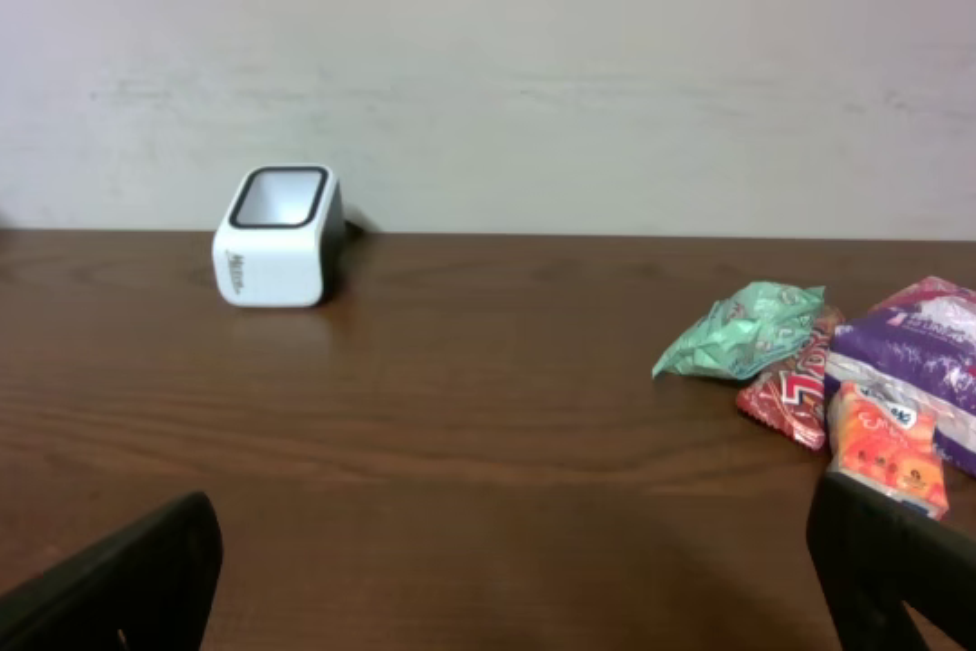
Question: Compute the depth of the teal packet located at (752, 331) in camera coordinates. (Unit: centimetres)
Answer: Roughly 37.5 cm from the viewpoint.

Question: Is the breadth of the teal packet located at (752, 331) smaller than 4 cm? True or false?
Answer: False.

